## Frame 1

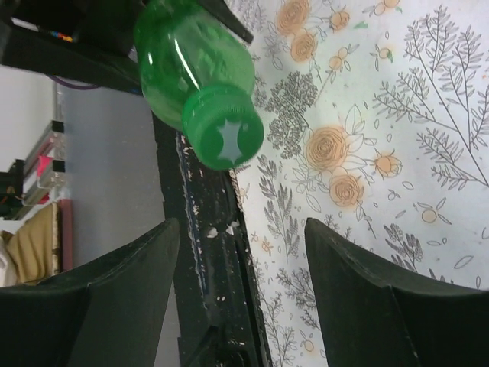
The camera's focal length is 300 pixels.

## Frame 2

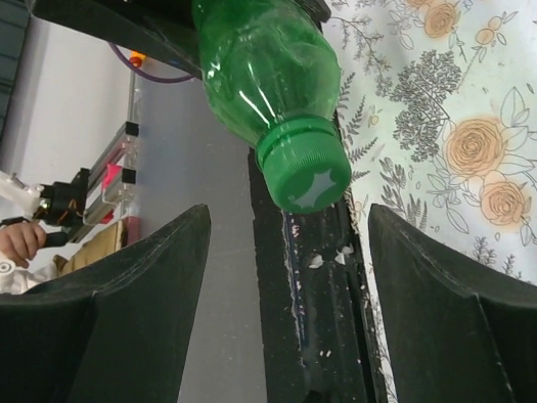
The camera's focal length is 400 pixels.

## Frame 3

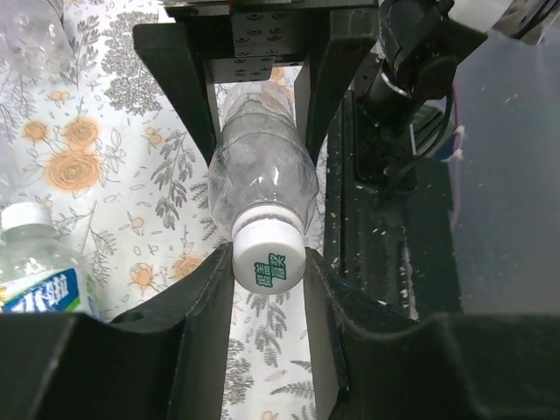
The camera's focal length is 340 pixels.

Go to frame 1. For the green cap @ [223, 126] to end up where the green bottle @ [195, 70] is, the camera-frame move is 0.015 meters to the left, 0.031 meters up and 0.025 meters forward.
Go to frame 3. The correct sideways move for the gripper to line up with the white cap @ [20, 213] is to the left.
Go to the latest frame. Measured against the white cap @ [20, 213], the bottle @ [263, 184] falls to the right in the image.
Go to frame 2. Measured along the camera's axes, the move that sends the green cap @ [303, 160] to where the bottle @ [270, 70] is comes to 0.012 meters to the left, 0.034 meters up and 0.022 meters forward.
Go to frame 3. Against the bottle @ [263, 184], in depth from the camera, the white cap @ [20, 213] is farther.
